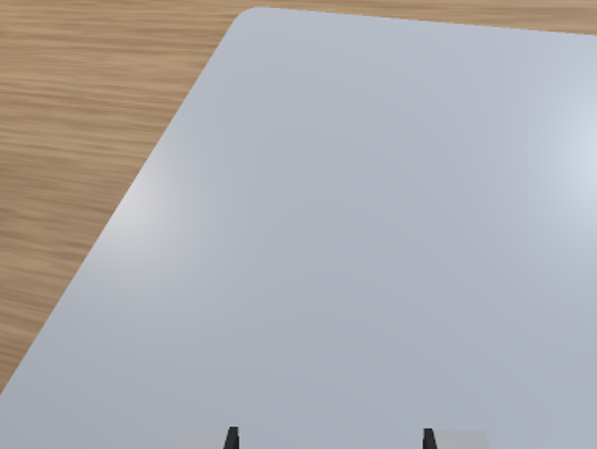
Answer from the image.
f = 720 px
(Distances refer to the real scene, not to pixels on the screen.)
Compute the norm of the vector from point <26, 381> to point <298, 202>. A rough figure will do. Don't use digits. Eighteen centimetres.
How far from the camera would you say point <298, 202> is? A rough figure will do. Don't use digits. Forty-two centimetres.
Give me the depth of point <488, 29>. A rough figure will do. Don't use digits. Forty-six centimetres.
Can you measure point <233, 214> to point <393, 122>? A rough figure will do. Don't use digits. Eleven centimetres.
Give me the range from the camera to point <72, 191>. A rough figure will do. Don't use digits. Forty-eight centimetres.
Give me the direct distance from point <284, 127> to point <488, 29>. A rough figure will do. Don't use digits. Fifteen centimetres.
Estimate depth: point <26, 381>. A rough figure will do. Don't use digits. Forty centimetres.
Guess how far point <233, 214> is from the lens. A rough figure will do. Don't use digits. Forty-three centimetres.
